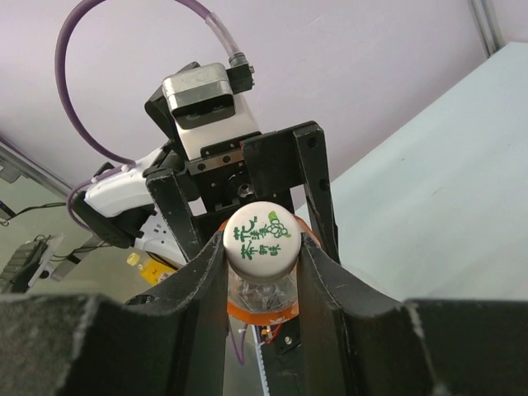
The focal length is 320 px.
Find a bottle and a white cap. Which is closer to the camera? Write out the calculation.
Bottle: at (154, 271), depth ≈ 82.4 cm
White cap: at (262, 231), depth ≈ 12.4 cm
Compare the depths: 12.4 < 82.4
Answer: white cap
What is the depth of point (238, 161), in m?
0.259
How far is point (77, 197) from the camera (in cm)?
48.8
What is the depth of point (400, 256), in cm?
58.4
